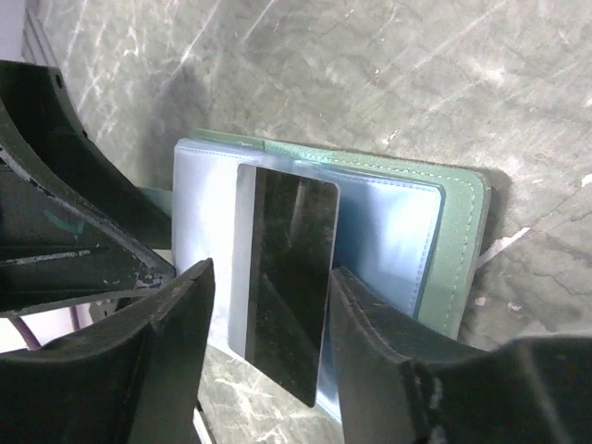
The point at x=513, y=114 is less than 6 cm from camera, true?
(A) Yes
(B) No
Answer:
B
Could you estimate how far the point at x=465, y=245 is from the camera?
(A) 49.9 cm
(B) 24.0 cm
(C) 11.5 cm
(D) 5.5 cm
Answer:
C
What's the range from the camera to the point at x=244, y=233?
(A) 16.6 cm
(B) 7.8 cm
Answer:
A
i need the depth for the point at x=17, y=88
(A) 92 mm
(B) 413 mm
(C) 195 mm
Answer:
C
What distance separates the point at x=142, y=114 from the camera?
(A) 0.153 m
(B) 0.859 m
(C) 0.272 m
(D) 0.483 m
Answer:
C
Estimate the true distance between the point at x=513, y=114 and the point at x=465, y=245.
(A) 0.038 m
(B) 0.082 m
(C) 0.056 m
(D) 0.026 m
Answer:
A
